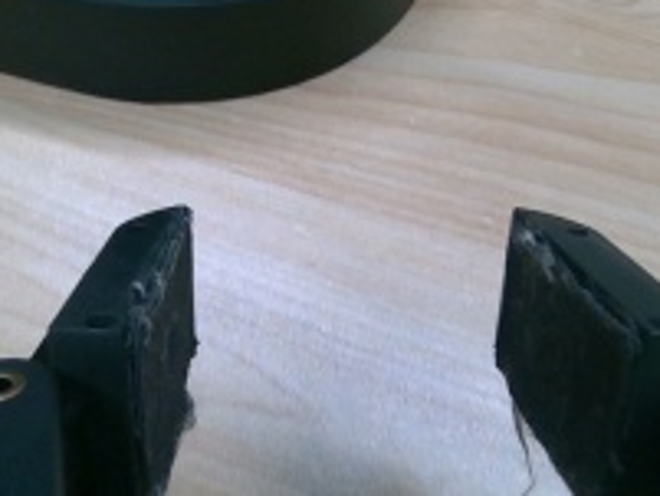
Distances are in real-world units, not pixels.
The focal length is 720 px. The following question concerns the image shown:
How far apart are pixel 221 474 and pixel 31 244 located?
65 mm

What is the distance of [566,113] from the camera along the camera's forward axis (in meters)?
0.186

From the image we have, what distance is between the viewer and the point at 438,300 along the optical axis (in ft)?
0.498

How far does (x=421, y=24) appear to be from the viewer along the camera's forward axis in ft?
0.655

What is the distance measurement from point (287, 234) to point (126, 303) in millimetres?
83

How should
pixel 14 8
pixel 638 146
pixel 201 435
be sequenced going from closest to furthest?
pixel 201 435 → pixel 14 8 → pixel 638 146

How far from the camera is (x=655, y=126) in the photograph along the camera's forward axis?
18.6 cm

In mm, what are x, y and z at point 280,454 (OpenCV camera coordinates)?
(-9, 38, 130)

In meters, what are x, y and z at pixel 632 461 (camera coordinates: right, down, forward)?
(0.032, 0.023, 0.077)

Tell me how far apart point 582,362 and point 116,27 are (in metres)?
0.122

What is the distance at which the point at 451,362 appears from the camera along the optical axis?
5.67 inches

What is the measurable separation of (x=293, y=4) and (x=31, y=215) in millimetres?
75

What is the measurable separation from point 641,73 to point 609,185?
0.142 feet

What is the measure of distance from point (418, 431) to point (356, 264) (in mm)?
38

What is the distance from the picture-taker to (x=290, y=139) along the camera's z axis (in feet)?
0.566

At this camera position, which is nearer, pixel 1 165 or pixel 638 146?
pixel 1 165

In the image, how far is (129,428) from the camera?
0.073 meters

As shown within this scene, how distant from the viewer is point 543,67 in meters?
0.194

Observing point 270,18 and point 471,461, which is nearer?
point 471,461

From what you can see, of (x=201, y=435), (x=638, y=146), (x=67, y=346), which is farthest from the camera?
(x=638, y=146)

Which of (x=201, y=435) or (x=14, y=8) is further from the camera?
(x=14, y=8)

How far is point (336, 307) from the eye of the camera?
14.8cm

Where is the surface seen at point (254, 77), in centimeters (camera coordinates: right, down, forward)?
(-1.9, -4.2, 17.4)
